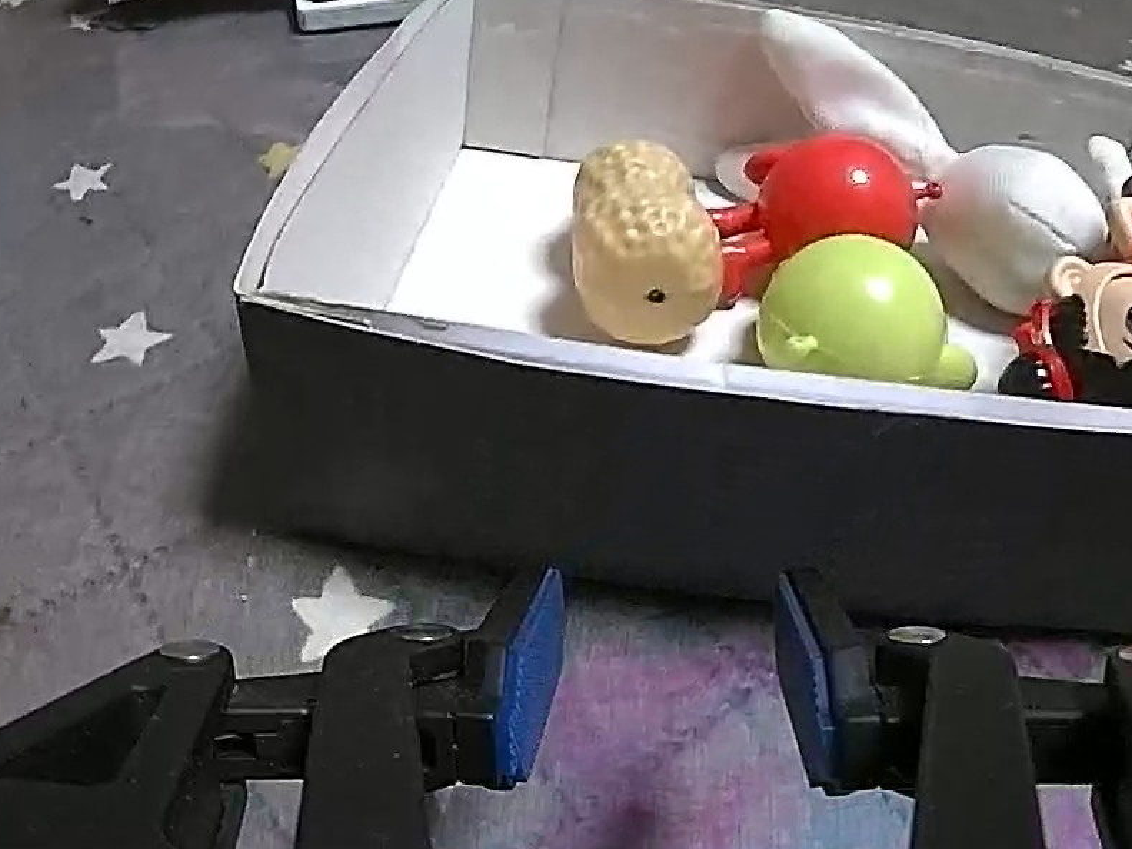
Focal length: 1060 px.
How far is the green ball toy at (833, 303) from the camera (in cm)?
27.8
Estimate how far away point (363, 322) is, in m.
0.195
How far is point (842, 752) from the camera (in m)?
0.103
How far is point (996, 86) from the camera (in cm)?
35.2
